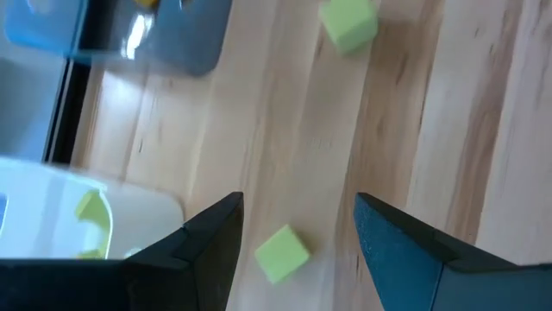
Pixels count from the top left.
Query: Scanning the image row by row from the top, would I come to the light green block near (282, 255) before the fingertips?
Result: No.
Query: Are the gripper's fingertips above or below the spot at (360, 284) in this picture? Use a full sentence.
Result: In the picture, the gripper's fingertips are above the spot at (360, 284).
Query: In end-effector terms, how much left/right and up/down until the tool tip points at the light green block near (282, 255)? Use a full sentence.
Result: Aligning the claw with the light green block near (282, 255) in the gripper's own frame takes 1 centimetre to the left and 8 centimetres down.
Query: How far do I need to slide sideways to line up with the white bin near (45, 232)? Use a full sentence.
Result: Compared with the fingertips, the white bin near (45, 232) sits off to the side by 28 centimetres to the left.
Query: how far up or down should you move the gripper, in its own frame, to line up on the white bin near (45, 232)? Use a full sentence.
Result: To line the gripper up with the white bin near (45, 232) in its own frame, it must move 13 centimetres down.
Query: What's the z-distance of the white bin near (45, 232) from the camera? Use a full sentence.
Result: The distance between the lens and the white bin near (45, 232) is 32 centimetres.
